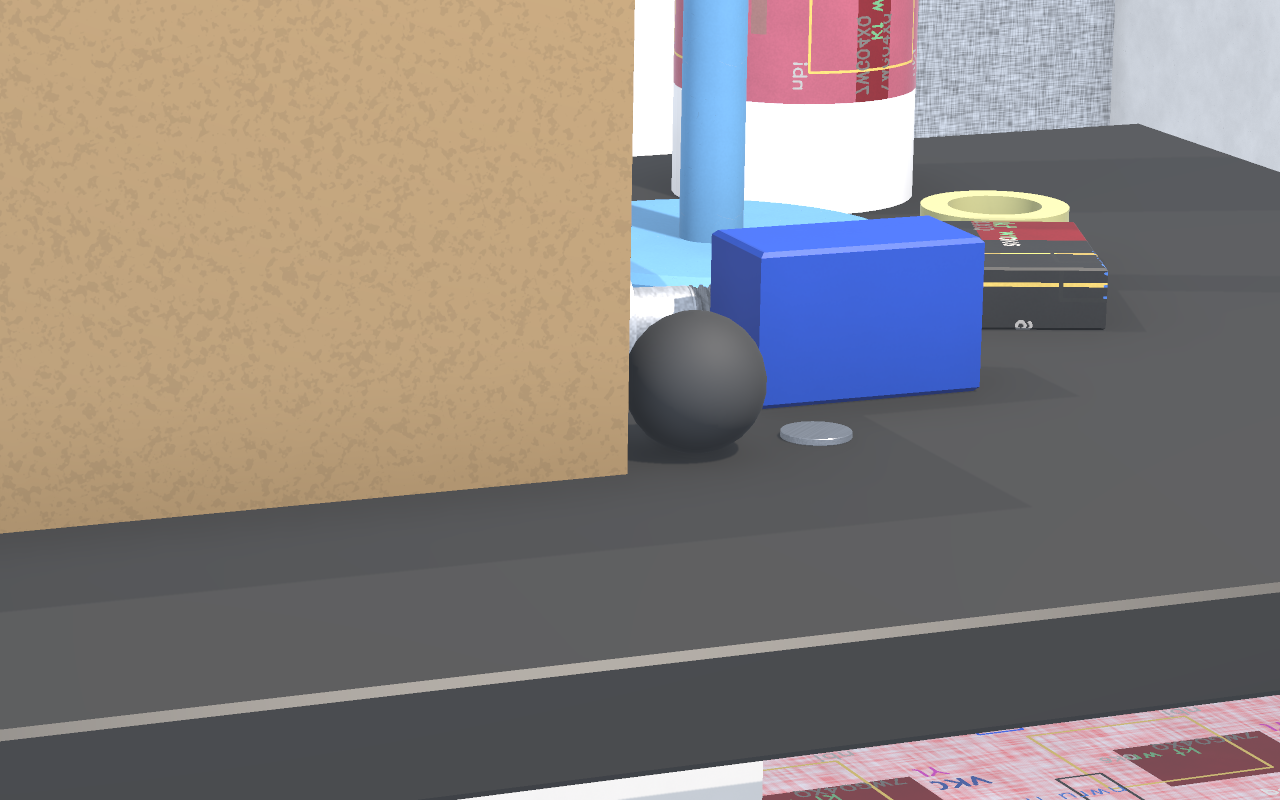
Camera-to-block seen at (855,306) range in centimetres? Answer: 121.5cm
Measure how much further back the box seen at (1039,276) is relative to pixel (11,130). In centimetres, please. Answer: 26.2cm
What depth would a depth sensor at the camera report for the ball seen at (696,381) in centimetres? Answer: 114.1cm
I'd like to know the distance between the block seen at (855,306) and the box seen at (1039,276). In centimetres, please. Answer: 11.6cm
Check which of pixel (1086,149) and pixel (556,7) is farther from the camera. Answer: pixel (1086,149)
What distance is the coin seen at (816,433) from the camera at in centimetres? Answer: 117.9cm
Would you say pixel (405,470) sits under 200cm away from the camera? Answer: yes
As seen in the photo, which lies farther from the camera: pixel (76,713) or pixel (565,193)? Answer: pixel (565,193)
